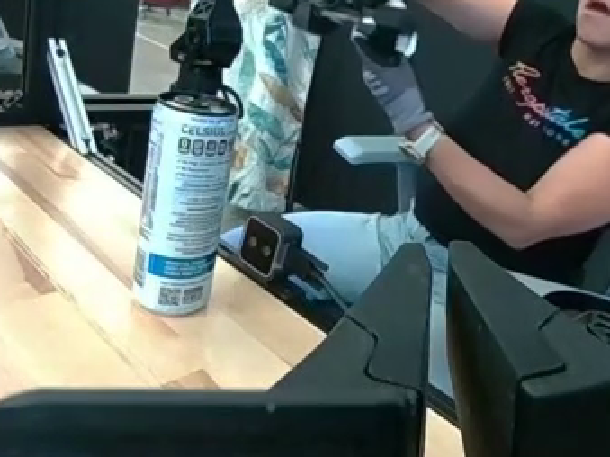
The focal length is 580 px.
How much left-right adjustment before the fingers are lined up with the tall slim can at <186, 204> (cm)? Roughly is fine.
left by 15
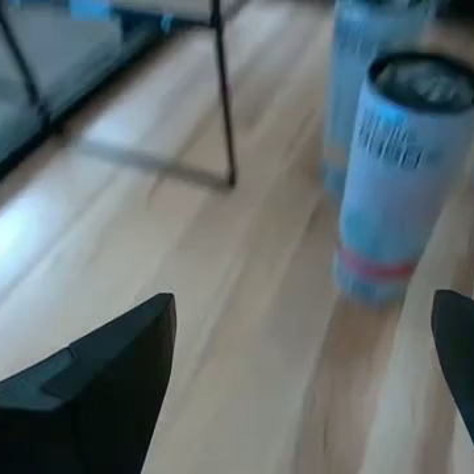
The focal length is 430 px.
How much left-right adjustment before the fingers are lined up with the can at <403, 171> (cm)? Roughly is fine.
right by 6
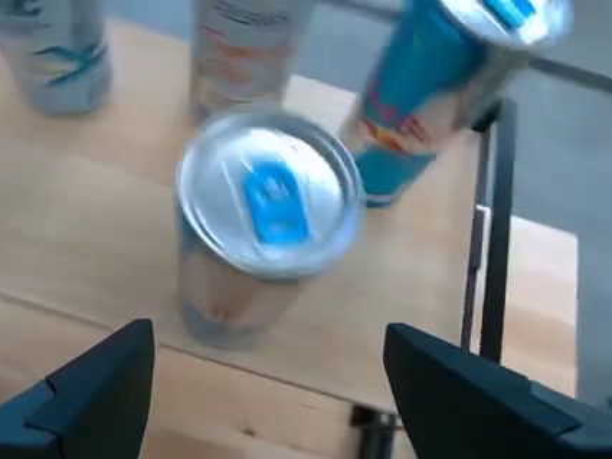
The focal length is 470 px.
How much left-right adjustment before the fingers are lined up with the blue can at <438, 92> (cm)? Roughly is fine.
right by 7
